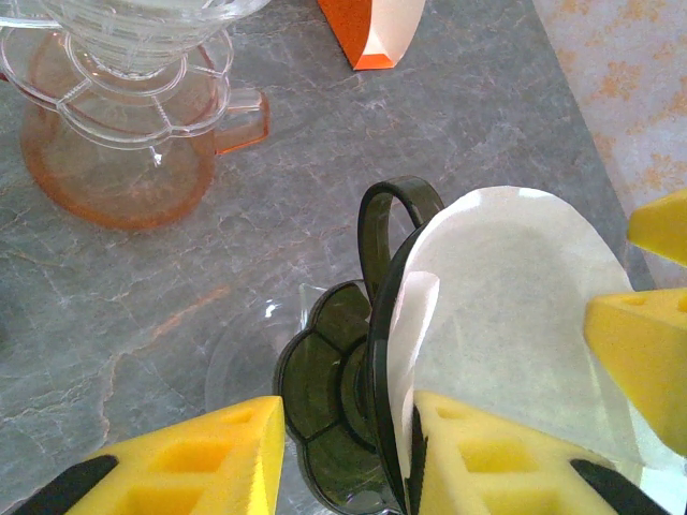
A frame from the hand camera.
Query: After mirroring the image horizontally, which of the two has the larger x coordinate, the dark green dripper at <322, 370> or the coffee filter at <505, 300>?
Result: The dark green dripper
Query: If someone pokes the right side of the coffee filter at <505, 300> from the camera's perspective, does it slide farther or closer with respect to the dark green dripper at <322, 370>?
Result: Closer
